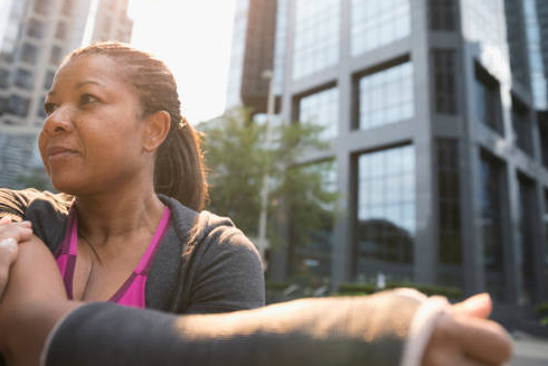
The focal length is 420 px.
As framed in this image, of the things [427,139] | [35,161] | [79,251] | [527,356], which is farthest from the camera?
[35,161]

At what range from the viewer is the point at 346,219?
106ft

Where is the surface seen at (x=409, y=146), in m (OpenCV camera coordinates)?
(10.11, -2.77, 31.38)

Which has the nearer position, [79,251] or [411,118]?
[79,251]

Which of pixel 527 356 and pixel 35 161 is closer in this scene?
pixel 527 356

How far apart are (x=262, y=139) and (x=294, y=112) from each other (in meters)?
18.8

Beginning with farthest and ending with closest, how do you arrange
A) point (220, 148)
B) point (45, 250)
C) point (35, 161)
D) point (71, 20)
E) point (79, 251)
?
point (71, 20) > point (35, 161) > point (220, 148) > point (79, 251) > point (45, 250)

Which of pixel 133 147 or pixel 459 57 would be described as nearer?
pixel 133 147

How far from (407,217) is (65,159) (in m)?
30.3

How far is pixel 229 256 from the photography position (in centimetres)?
146

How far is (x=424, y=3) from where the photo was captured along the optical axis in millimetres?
31668

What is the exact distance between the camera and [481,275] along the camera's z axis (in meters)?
28.2

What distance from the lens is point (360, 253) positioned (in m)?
32.1

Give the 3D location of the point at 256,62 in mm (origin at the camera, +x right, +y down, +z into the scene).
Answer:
(-2187, -15079, 51538)

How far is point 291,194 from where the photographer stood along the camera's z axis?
859 inches

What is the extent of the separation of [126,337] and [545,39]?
167ft

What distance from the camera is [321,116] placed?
37.1 m

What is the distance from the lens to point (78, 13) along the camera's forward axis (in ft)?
203

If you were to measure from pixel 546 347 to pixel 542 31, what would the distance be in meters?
36.2

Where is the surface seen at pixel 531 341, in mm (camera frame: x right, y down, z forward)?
(11562, 7120, 19391)

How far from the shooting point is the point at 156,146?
1731 millimetres

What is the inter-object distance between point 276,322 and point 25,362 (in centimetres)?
56

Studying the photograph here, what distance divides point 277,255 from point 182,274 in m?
35.2
